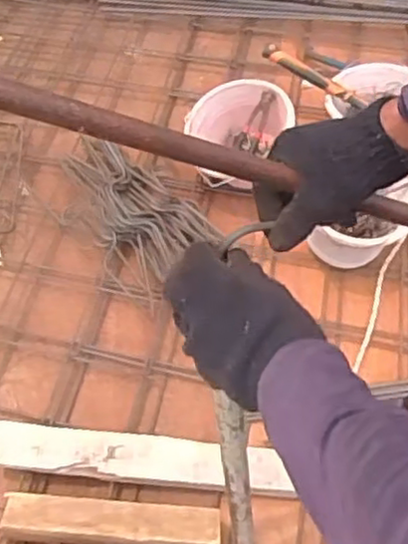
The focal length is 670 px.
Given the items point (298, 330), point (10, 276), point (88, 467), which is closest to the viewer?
point (298, 330)

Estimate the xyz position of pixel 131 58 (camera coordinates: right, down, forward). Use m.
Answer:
(-0.209, -0.618, 1.862)

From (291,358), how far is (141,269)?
1011 millimetres

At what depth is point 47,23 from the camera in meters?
2.008

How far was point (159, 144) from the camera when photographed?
461mm

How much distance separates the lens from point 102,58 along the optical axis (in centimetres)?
189.1

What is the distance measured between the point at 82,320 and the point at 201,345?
943 millimetres

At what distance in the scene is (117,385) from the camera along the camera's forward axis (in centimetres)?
132.7

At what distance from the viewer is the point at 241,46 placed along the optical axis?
1.864 metres

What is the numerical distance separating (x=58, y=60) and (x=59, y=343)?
3.047 ft

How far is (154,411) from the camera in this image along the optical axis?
131.0 centimetres

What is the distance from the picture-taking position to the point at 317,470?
41.7cm

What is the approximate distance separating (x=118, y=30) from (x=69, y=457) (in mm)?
1291

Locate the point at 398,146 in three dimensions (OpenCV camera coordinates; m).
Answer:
(0.137, -0.089, 0.475)

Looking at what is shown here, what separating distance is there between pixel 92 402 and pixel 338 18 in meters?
1.298

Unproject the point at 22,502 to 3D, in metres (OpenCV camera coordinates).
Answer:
(-0.288, 0.352, 1.127)

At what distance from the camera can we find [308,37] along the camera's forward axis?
1879 millimetres

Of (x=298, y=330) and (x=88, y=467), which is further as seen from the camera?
(x=88, y=467)

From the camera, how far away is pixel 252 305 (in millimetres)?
473

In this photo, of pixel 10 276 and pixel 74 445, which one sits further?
pixel 10 276

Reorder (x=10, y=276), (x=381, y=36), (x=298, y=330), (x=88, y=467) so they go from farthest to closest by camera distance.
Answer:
(x=381, y=36) > (x=10, y=276) > (x=88, y=467) > (x=298, y=330)

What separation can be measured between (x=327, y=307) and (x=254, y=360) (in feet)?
3.185
